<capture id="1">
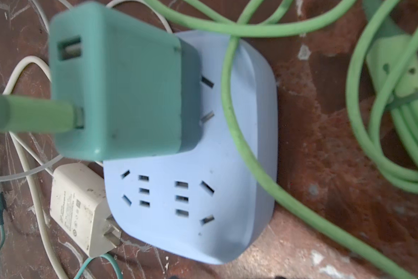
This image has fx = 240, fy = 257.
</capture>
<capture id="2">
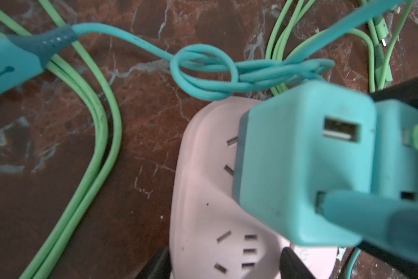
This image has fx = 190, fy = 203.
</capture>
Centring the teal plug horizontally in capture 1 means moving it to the right.
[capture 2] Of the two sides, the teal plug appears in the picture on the right.
